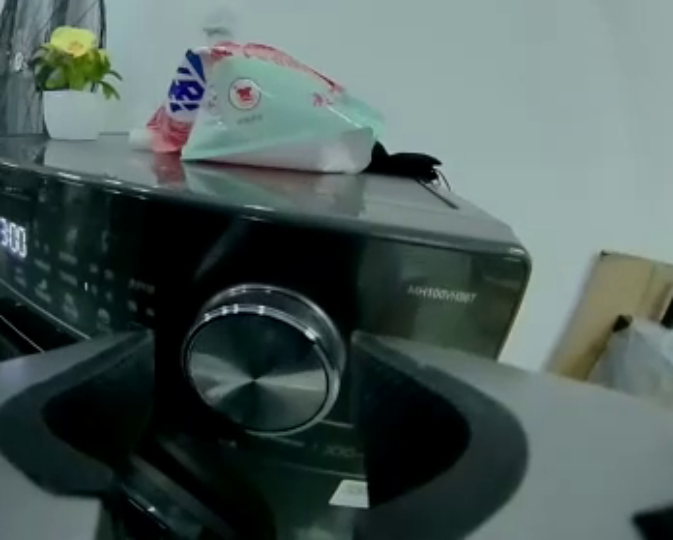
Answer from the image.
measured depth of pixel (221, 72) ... 16 centimetres
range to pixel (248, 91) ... 17 centimetres
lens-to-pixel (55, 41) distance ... 17 centimetres
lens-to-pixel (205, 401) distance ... 12 centimetres
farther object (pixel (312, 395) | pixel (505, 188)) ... Pixel (505, 188)
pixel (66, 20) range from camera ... 79 centimetres
